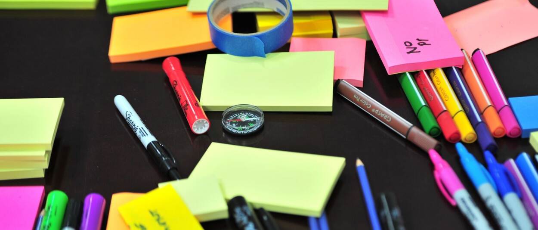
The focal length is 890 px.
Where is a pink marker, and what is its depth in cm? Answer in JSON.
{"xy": [496, 94], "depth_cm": 85.9}
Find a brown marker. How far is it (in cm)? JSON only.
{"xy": [386, 116], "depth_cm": 85.7}
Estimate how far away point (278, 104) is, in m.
0.876
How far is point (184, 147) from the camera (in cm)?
85.8
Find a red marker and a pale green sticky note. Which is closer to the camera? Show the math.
Red marker: at (185, 96), depth ≈ 88.8 cm
Pale green sticky note: at (273, 176), depth ≈ 80.0 cm
Comparison: 80.0 < 88.8
Closer to the camera: pale green sticky note
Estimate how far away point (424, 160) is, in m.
0.825
